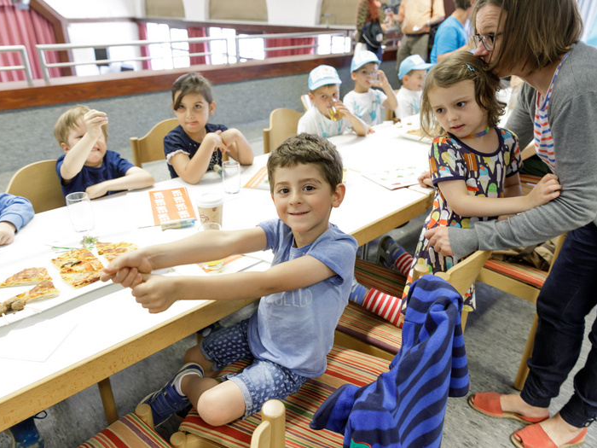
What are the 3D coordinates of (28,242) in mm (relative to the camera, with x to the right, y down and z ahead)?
(-893, 62, 1361)

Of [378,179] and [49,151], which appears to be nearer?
[378,179]

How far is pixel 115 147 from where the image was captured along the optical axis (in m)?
4.00

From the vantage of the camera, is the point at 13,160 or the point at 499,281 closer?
the point at 499,281

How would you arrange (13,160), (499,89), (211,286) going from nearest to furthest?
(211,286), (499,89), (13,160)

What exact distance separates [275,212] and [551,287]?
3.23 feet

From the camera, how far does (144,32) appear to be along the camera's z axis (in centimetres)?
1108

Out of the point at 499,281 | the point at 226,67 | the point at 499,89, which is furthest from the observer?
the point at 226,67

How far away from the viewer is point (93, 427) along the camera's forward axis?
62.2 inches

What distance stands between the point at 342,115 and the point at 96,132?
137 centimetres

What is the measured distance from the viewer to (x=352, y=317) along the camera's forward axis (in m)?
1.45

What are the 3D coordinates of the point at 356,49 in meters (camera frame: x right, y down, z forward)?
(0.70, -2.12, 5.03)

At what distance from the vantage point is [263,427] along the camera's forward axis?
2.24ft

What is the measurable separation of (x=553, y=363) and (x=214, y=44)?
1132 cm

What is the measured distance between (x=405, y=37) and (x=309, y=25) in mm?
3309

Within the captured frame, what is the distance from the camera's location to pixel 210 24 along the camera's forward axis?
9636mm

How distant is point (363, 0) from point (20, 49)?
3.51m

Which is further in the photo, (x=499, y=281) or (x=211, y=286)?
(x=499, y=281)

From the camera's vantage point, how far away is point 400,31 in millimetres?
6952

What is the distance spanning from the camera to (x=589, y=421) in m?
1.44

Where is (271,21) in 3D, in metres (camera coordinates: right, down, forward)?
(-0.56, -4.23, 8.64)

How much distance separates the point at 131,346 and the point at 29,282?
408 millimetres

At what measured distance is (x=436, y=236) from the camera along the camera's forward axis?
1.36 m
